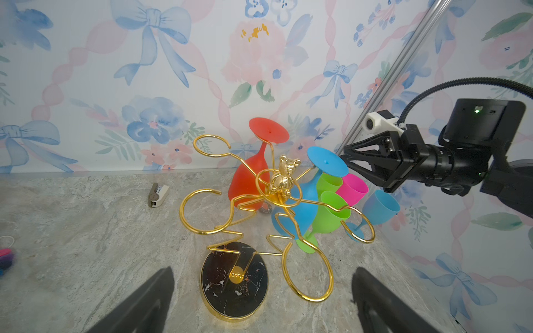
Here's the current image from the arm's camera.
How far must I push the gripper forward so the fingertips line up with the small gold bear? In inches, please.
5.9 in

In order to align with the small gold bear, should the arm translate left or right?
right

